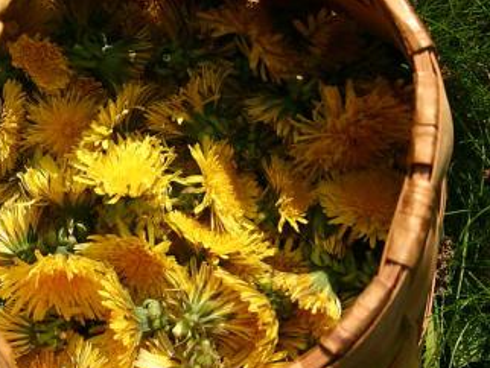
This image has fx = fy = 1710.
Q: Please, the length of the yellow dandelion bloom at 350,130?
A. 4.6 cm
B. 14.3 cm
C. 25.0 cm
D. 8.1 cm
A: A
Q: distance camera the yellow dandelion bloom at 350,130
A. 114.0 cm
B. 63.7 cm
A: B
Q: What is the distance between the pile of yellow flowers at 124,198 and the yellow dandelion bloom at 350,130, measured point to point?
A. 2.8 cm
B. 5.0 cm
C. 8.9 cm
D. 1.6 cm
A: C
